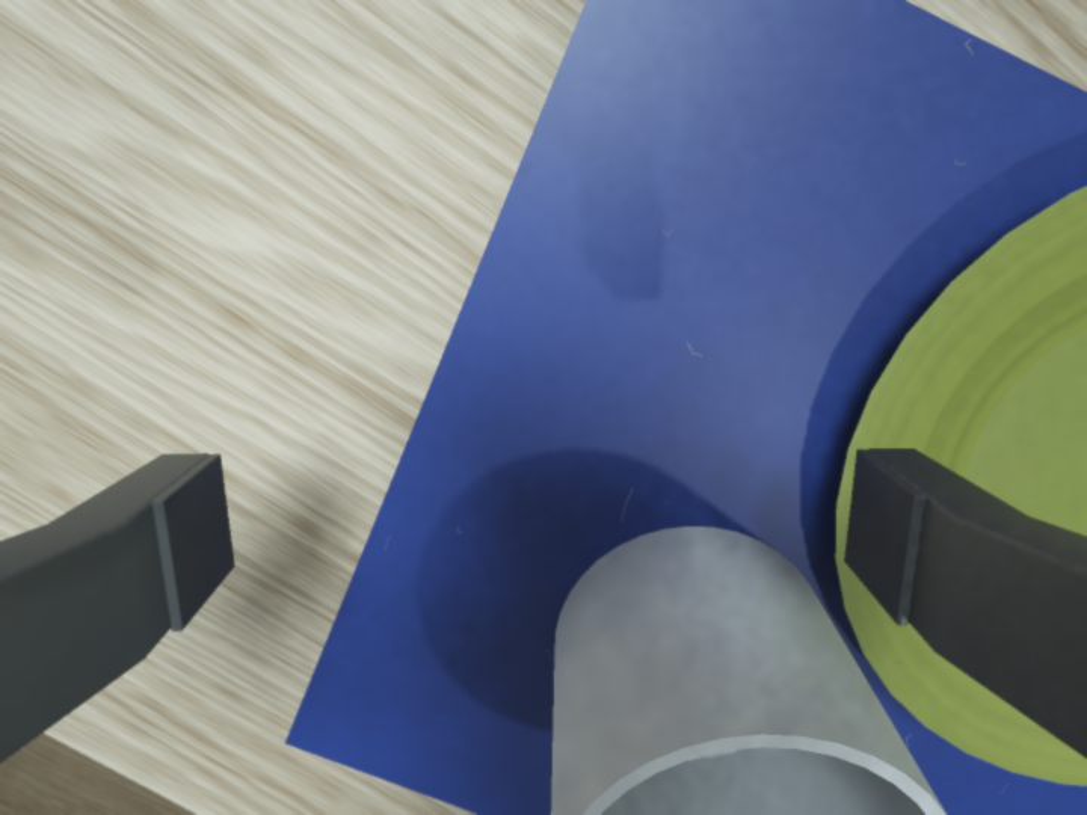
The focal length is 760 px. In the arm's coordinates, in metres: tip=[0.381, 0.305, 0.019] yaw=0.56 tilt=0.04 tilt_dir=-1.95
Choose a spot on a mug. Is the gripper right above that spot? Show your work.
Mug: at (714, 681)
Where the gripper would land: (550, 373)
Offset right in the image: about 0.037 m
Offset up in the image: about -0.049 m
Image right, in the arm's axes = (cos(yaw), sin(yaw)) = (cos(0.56), sin(0.56)) = (0.847, 0.531)
Image up, in the arm's axes = (-sin(yaw), cos(yaw)) = (-0.531, 0.847)
Move = offset right * image right + offset up * image up = 0.037 * (0.847, 0.531) + (-0.049) * (-0.531, 0.847) = (0.057, -0.022) m
Target = tip + move = (0.381, 0.305) + (0.057, -0.022) = (0.438, 0.283) m
Distance to move = sqrt(0.057^2 + (-0.022)^2) = 0.061 m
Lined up (within 0.02 m)? 0.061 >= 0.02, so no
